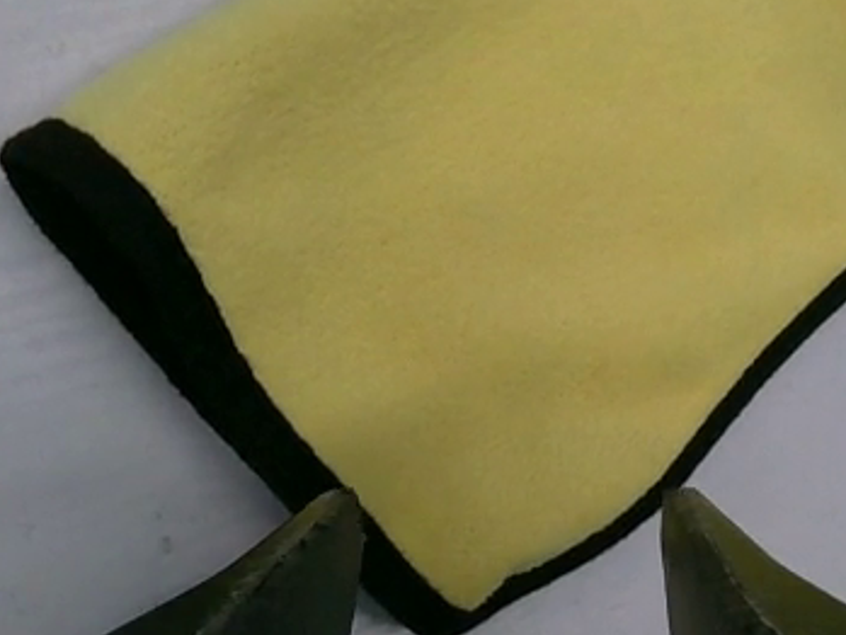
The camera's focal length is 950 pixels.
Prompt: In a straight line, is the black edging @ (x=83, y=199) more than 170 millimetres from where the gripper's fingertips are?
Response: No.

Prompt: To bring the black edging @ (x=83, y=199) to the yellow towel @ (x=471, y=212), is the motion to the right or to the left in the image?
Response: Right.

